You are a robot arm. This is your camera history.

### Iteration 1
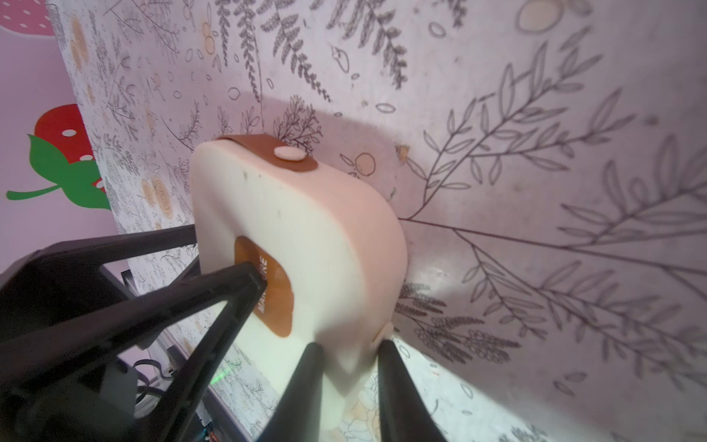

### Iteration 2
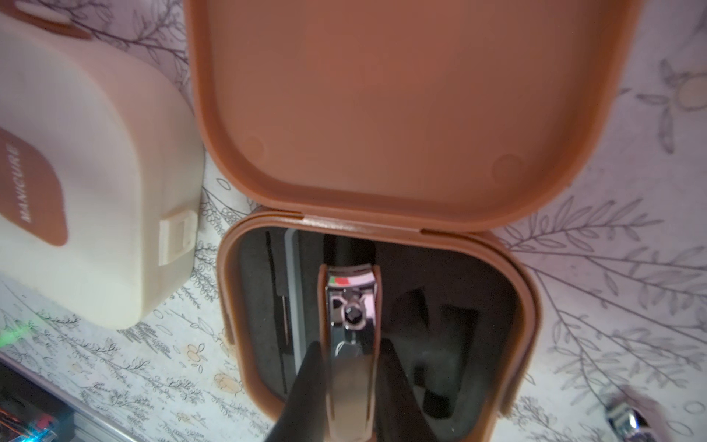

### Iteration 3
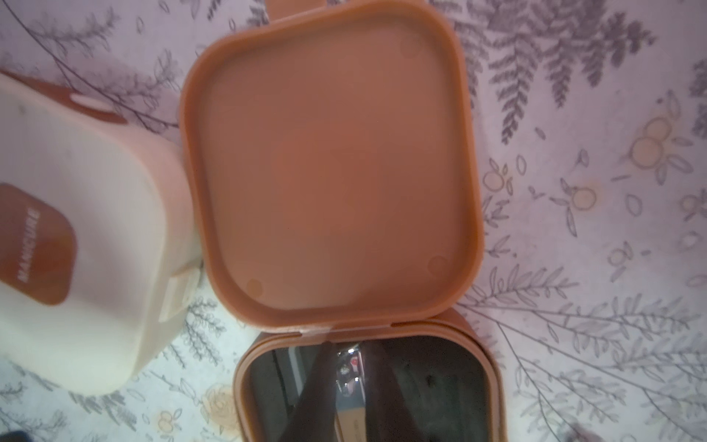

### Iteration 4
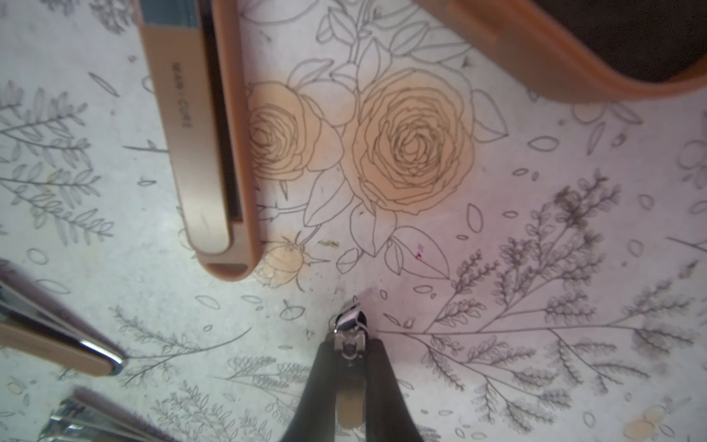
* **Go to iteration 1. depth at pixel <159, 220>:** 0.258 m.
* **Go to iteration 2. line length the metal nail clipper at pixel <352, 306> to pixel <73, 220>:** 0.107 m.
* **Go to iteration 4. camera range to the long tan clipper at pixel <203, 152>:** 0.065 m.
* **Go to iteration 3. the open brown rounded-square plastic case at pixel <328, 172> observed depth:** 0.099 m.
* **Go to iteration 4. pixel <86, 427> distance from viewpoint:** 0.104 m.
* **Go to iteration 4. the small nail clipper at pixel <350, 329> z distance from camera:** 0.089 m.
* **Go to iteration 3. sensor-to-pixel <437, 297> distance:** 0.101 m.
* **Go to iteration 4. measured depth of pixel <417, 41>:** 0.067 m.
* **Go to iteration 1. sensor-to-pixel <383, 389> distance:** 0.076 m.
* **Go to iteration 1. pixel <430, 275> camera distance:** 0.088 m.
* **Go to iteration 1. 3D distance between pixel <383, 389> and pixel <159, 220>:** 0.280 m.
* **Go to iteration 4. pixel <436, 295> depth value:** 0.091 m.
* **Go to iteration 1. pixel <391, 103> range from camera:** 0.079 m.
